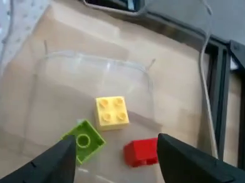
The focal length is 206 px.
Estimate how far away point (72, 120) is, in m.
0.23
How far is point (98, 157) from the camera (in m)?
0.22
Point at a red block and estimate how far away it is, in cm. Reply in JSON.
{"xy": [141, 152], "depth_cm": 21.1}
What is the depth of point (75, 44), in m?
0.27
